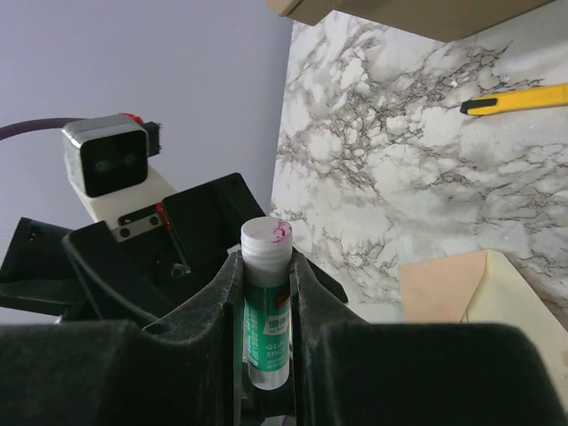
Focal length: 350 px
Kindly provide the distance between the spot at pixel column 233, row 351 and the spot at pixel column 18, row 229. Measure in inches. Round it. 9
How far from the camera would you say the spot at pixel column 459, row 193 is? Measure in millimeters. 321
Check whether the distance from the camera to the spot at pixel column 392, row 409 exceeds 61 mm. Nope.
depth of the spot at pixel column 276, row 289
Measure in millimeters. 135
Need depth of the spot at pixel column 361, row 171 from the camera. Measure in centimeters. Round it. 47
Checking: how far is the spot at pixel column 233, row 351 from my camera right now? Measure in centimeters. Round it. 8
